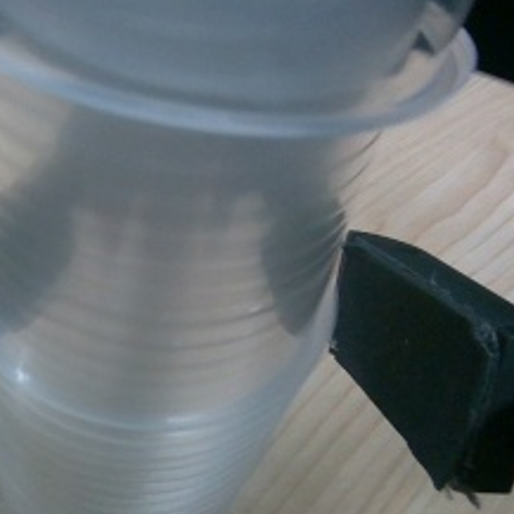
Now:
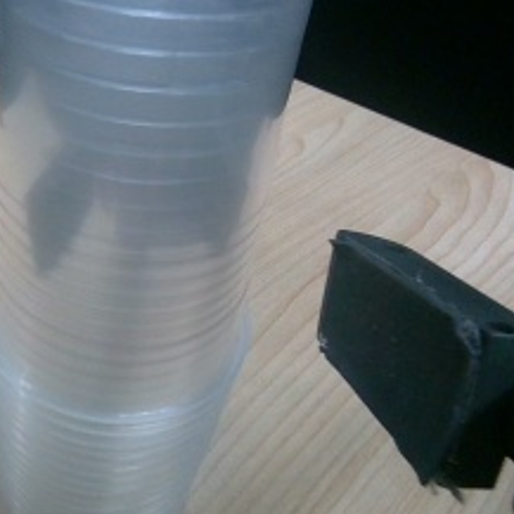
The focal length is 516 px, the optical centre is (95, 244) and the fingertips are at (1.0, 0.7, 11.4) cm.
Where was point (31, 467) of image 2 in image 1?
[35, 475]
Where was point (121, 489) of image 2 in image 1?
[150, 501]
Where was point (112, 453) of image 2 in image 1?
[136, 460]
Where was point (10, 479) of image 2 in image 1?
[14, 484]
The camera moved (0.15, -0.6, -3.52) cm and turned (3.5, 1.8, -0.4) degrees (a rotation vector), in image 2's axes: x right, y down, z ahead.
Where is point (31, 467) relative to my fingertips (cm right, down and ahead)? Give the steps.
Same point in image 1: (35, 475)
Lens distortion: small
Without the rotation = (35, 475) rotated by (-3.5, -1.8, 0.4) degrees = (15, 515)
Parallax in y = 515 - 467 = 48 px
Pixels from centre = 515 - 244 = 271 px
Depth = (focal length × move down - pixels from centre × move ahead) / parallax = (516 × (-0.6) - 271 × (-3.52)) / 48 = (-309.6 - (-953.92)) / 48 = 644.32 / 48 = 13.4 cm
Right of the camera = (x - centre x) × depth / focal length = (31 - 95) × 13.4 / 516 = -1.7 cm
Down from the camera = (y - centre y) × depth / focal length = (467 - 244) × 13.4 / 516 = 5.8 cm
From the fingertips = (right, down, depth) - fingertips = (-1.7, 5.8, 13.4) - (1.0, 0.7, 11.4) = (-2.7, 5.1, 2.0) cm
Is that point where the fingertips would close? no
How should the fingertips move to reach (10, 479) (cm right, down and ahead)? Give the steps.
Same point in image 1: (14, 484)
Lens distortion: small
Without the rotation = (14, 484) rotated by (-3.5, -1.8, 0.4) degrees = (-7, 524)
Parallax in y = 524 - 479 = 45 px
Pixels from centre = 524 - 244 = 280 px
Depth = (focal length × move down - pixels from centre × move ahead) / parallax = (516 × (-0.6) - 280 × (-3.52)) / 45 = (-309.6 - (-985.6)) / 45 = 676 / 45 = 15.0 cm
Right of the camera = (x - centre x) × depth / focal length = (10 - 95) × 15.0 / 516 = -2.5 cm
Down from the camera = (y - centre y) × depth / focal length = (479 - 244) × 15.0 / 516 = 6.8 cm
From the fingertips = (right, down, depth) - fingertips = (-2.5, 6.8, 15.0) - (1.0, 0.7, 11.4) = (-3.5, 6.1, 3.6) cm
Is that point where the fingertips would close? no
